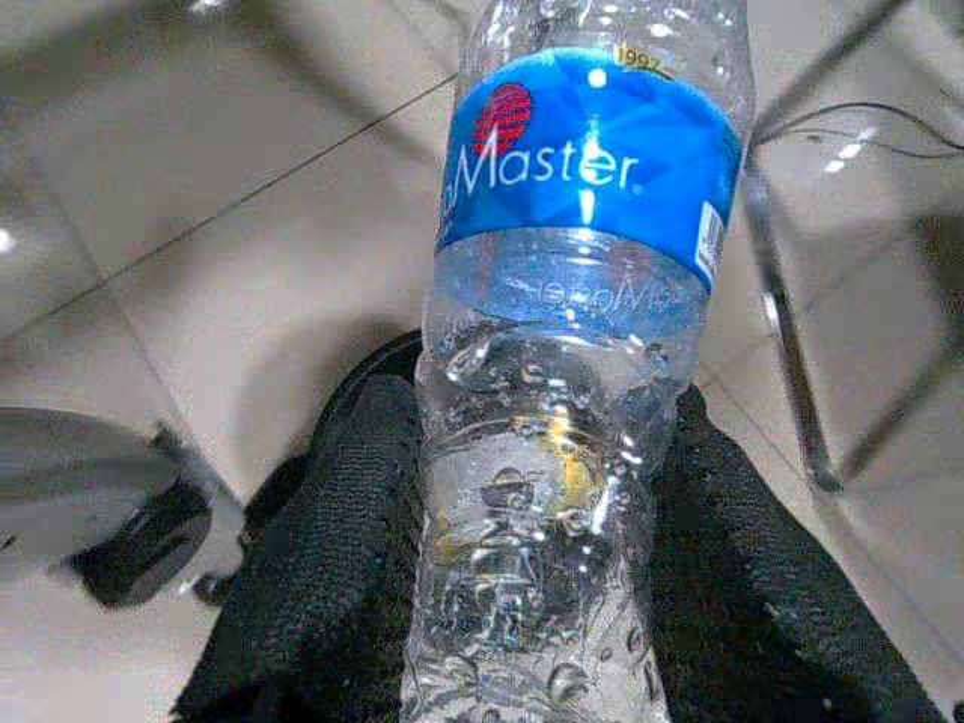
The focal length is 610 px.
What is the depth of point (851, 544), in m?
0.666
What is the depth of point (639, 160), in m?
0.082
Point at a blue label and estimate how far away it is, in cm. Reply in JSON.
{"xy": [595, 163], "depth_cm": 8.2}
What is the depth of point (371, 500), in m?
0.067
